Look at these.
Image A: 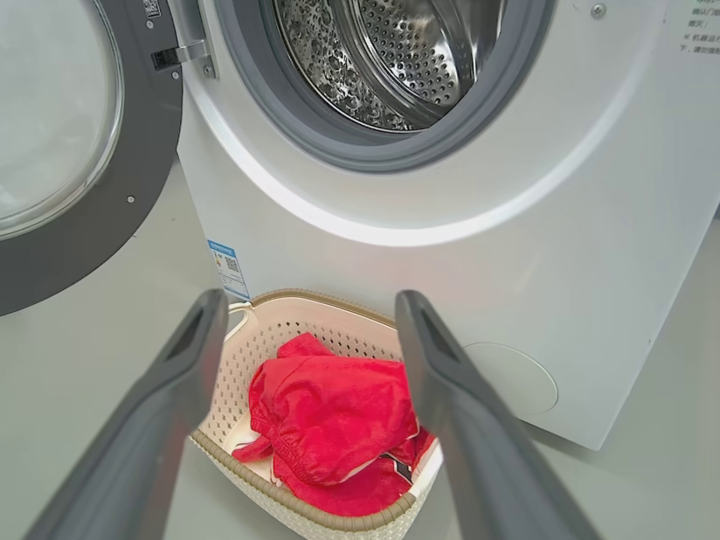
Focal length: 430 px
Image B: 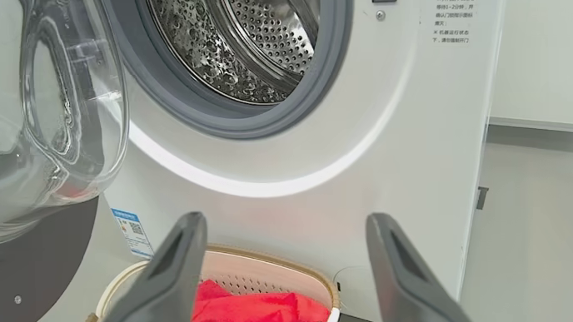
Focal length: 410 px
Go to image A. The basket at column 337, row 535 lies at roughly 35.5 cm from the camera.
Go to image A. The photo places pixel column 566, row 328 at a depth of 42.2 cm.
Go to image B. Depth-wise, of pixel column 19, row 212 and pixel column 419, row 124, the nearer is pixel column 19, row 212.
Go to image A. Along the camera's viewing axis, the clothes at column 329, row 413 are 46.5 cm out.
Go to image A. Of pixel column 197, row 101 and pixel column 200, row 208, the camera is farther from pixel column 200, row 208.
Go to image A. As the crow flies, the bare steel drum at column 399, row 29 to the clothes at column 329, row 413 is 59.0 cm.
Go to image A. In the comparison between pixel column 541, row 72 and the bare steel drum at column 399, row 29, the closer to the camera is pixel column 541, row 72.
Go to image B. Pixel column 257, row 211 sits 54.8 cm from the camera.
